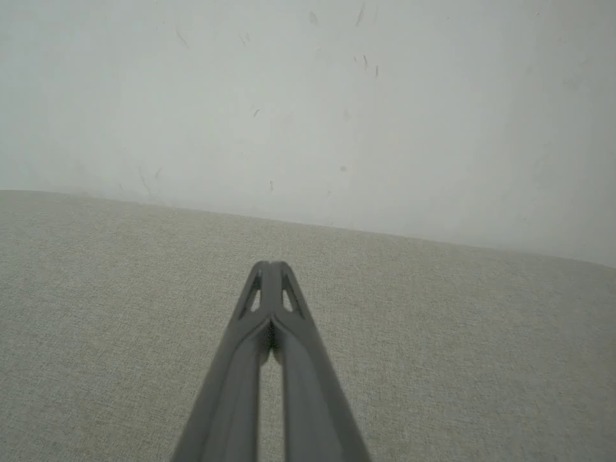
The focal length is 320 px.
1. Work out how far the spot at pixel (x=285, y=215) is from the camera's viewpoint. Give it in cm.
Estimated at 60.9 cm.
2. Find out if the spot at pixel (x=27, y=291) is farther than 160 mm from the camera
yes
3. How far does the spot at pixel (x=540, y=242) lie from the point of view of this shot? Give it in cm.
The depth is 58.5 cm.
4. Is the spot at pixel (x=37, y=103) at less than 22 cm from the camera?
no
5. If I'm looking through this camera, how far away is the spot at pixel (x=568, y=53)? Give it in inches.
It's about 16.8 in away.
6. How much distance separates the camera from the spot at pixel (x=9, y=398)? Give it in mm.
194 mm, roughly.
